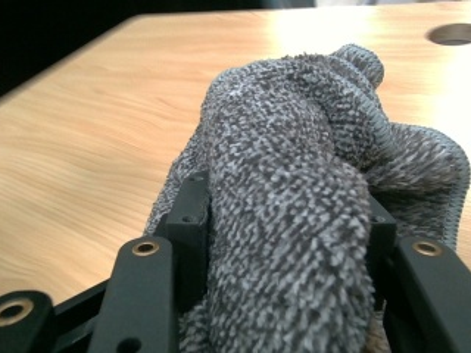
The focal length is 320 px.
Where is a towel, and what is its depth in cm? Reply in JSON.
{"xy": [298, 177], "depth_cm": 7.0}
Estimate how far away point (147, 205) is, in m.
0.244
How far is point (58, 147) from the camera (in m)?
0.339
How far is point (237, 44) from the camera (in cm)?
41.6
